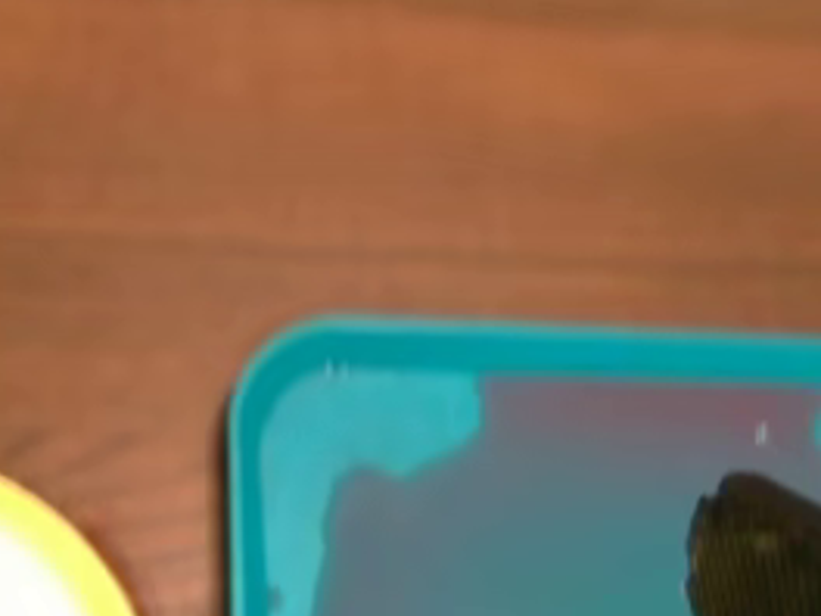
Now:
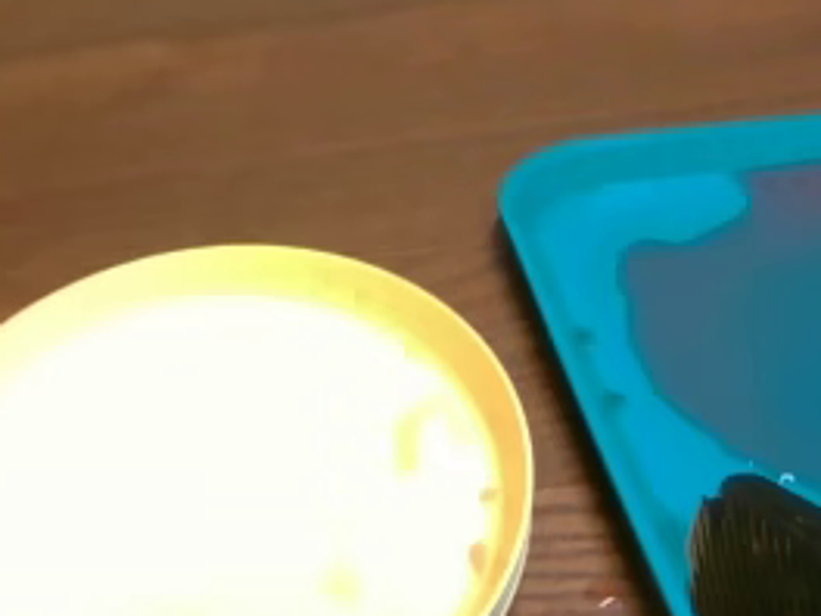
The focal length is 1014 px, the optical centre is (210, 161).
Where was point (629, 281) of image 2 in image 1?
[335, 522]
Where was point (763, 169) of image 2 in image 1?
[506, 376]
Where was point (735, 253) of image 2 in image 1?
[445, 500]
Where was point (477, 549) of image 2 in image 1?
out of view
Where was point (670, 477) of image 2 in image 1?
out of view
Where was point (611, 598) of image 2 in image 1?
out of view
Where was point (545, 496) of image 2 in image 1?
out of view
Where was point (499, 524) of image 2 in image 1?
out of view
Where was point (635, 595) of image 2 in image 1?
out of view
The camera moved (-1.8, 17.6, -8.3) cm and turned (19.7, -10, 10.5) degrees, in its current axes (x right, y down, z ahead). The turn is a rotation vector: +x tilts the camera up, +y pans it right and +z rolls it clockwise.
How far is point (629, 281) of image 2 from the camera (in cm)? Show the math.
Match in image 1: (335, 522)
Lens distortion: small
Corrected for the turn = (335, 522) rotated by (-19.7, 10, -10.5) degrees = (691, 963)
Parallax in y = 963 - 281 = 682 px
Pixels from centre = 963 - 161 = 802 px
Depth = (focal length * move down - pixels from centre * move ahead) / parallax = (1014 * 17.6 - 802 * (-8.3)) / 682 = (17846.4 - (-6656.6)) / 682 = 24503 / 682 = 35.9 cm
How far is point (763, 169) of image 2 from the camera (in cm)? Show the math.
Match in image 1: (506, 376)
Lens distortion: small
Corrected for the turn = (506, 376) rotated by (-19.7, 10, -10.5) degrees = (852, 727)
Parallax in y = 727 - 169 = 558 px
Pixels from centre = 727 - 161 = 566 px
Depth = (focal length * move down - pixels from centre * move ahead) / parallax = (1014 * 17.6 - 566 * (-8.3)) / 558 = (17846.4 - (-4697.8)) / 558 = 22544.2 / 558 = 40.4 cm
